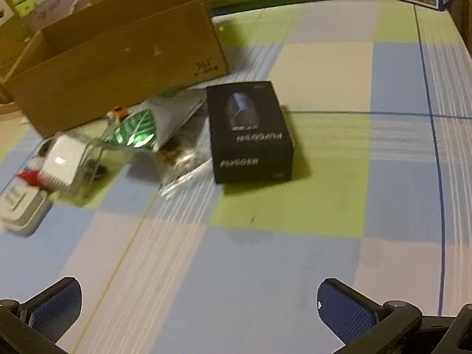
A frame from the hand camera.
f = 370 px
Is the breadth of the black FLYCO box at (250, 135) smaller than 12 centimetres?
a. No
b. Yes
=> b.
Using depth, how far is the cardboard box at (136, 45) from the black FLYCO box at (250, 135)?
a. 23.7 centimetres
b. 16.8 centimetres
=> a.
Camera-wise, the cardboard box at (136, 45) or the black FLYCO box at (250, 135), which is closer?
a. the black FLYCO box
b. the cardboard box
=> a.
